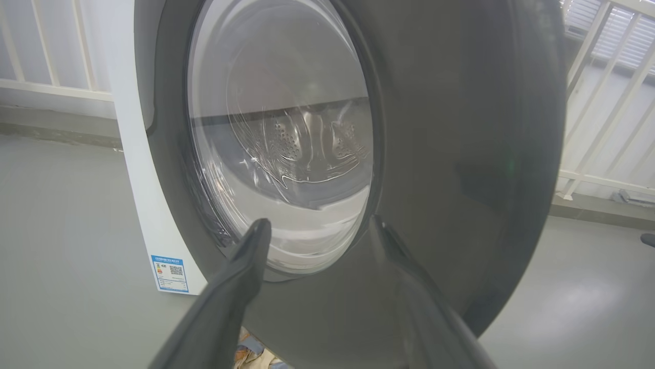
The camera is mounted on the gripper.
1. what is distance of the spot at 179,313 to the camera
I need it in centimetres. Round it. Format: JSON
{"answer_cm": 56}
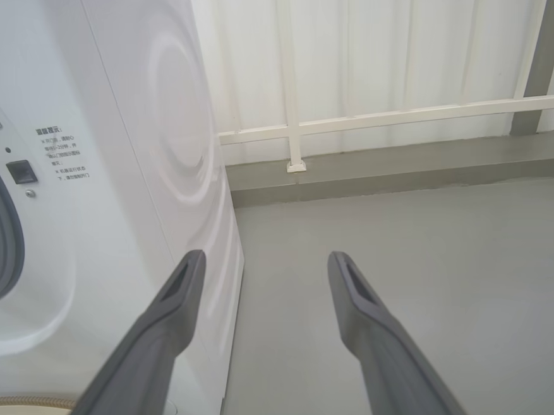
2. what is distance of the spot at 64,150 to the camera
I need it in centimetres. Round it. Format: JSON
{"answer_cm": 25}
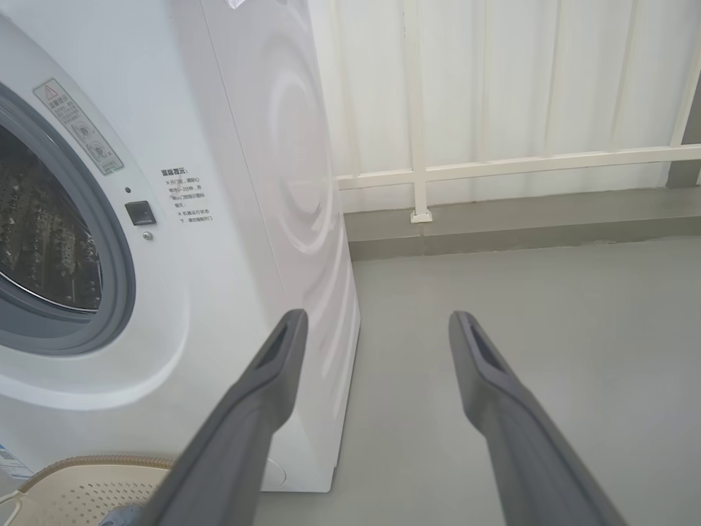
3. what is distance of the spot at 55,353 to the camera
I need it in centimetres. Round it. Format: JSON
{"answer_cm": 45}
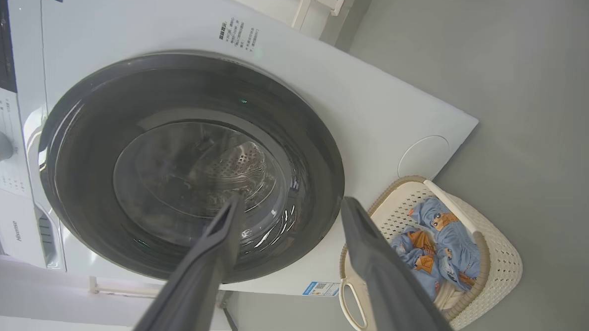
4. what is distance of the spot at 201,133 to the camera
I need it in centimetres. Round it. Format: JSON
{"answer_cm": 41}
